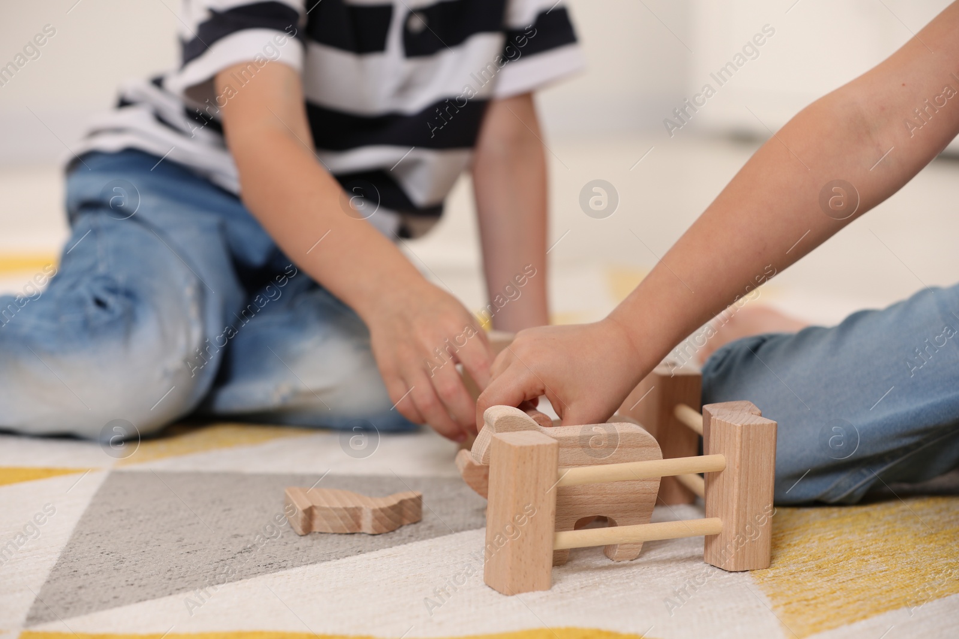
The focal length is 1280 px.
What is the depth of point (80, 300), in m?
0.766
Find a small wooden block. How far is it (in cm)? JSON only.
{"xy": [522, 512], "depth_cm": 51.8}
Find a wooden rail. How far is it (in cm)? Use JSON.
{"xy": [637, 533], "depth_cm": 54.3}
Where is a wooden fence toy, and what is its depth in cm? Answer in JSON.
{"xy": [618, 490], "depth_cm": 56.1}
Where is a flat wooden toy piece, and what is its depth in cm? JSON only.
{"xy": [350, 511], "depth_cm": 59.5}
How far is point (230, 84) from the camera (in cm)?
74.0
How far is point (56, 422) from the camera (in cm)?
74.3
